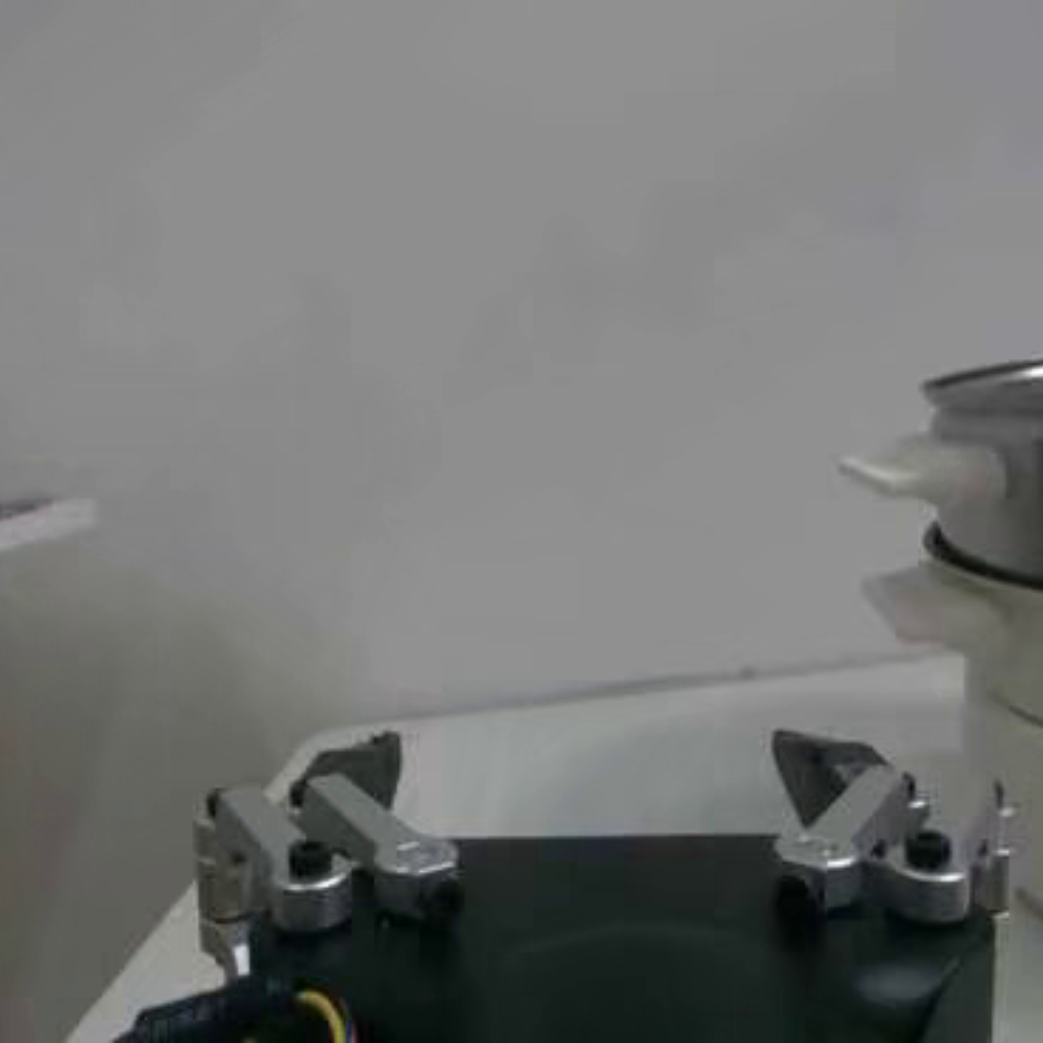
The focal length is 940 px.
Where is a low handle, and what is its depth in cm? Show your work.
Location: (925, 469)
Edge pixels: (864, 456), (1005, 485)
Size in pixels = √((1005 − 864)² + (485 − 456)²) = 144 px
Real size ≈ 6.0 cm
Distance = focal length × real size / size in pixels = 940 × 6.0 / 144 = 39.2 cm
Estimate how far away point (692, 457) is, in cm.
70.5
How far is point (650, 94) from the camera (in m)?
0.667
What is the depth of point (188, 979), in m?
0.426
